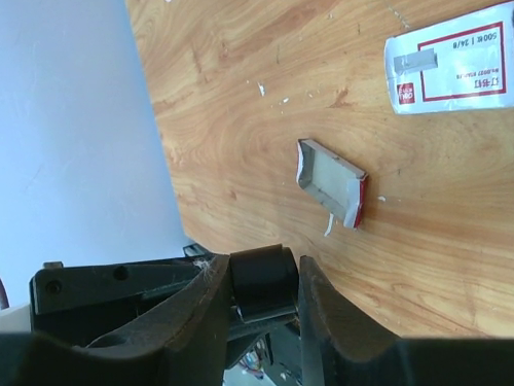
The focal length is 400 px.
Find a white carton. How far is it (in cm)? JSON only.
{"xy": [465, 62], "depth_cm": 16.8}
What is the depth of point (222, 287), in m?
0.11
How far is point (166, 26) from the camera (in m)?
0.56
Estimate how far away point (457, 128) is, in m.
0.20
